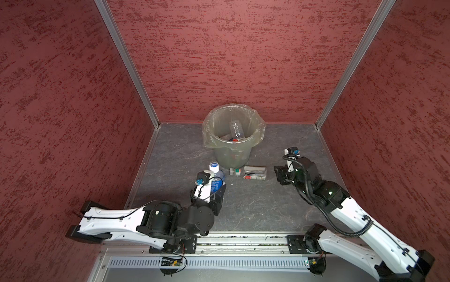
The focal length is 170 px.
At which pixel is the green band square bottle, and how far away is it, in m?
(250, 172), 0.990 m
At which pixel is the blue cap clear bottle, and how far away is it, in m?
(236, 131), 0.950 m
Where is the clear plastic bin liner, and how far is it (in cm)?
(243, 128), 98.2 cm
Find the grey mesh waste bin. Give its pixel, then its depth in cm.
(243, 128), 98.2 cm
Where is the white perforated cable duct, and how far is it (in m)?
(192, 264), 0.720 m
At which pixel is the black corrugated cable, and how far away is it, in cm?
(370, 221), 41.7 cm
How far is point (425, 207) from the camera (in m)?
0.586
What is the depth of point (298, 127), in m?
1.227
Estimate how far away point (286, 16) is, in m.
0.749
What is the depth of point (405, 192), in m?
0.649
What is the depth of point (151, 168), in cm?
101.4
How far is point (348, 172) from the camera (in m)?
0.971
